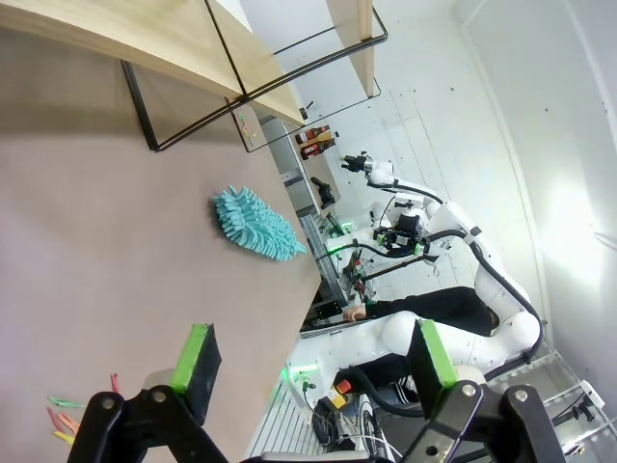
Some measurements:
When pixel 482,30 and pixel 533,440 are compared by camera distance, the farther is pixel 482,30.
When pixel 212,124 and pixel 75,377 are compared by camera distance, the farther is pixel 212,124.
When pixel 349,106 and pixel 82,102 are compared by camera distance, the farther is pixel 349,106.
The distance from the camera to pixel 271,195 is 36.0 inches.
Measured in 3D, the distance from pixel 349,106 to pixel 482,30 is 49.3 inches.
